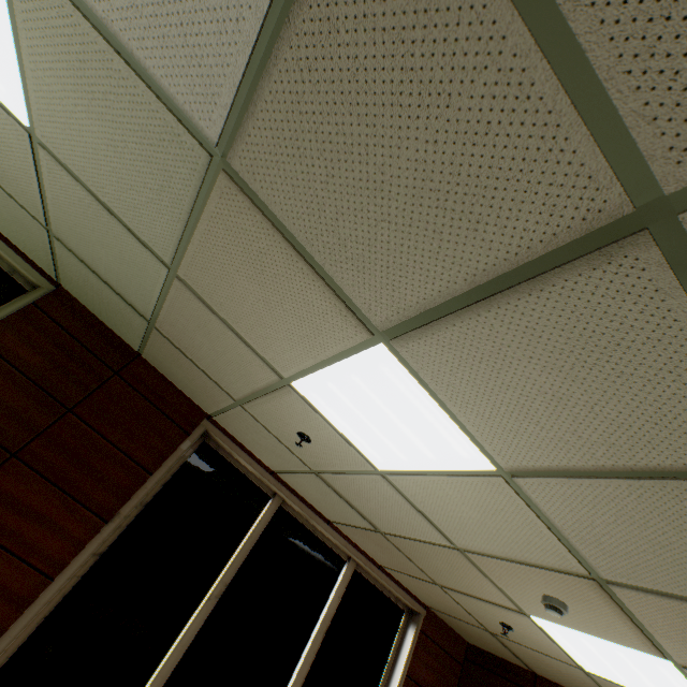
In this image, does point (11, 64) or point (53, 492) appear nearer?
point (11, 64)

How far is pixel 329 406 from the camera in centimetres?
229

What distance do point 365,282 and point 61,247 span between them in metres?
2.79

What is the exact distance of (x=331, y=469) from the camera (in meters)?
3.08

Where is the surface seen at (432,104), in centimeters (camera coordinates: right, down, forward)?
(23, -62, 89)

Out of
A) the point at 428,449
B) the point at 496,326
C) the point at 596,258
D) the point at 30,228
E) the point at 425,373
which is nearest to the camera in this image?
the point at 596,258

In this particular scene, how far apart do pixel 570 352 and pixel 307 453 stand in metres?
2.43

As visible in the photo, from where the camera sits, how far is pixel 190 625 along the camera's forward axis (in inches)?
133

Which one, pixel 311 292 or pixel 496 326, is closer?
pixel 496 326

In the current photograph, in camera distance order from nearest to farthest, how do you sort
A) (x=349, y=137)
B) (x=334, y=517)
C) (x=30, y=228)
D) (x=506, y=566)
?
(x=349, y=137) → (x=506, y=566) → (x=30, y=228) → (x=334, y=517)

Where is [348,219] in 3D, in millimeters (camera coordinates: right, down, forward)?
(18, -450, 1247)

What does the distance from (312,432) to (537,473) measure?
5.17 feet

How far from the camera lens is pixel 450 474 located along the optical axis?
2.11m

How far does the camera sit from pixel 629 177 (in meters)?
0.80

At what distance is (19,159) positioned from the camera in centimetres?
216

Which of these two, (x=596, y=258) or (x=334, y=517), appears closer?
(x=596, y=258)

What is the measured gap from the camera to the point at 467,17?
751mm

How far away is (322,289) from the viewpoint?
156 centimetres

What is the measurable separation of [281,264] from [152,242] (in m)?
0.97

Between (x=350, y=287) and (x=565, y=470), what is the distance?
127 cm

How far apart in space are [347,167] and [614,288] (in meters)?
0.87

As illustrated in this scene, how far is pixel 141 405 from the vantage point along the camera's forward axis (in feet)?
11.7

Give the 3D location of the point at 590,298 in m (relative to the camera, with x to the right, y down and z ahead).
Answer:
(0.73, -0.13, 1.01)
